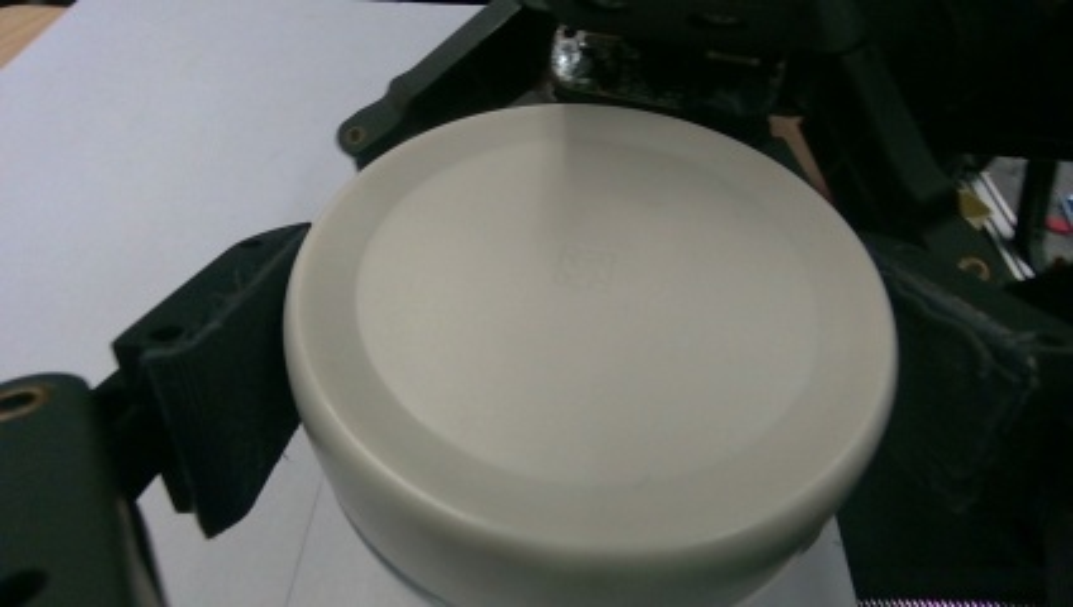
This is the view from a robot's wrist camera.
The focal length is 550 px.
Prompt: Let's figure out how wide the lid is. (in centimeters) Answer in JSON.
Response: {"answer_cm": 8.0}

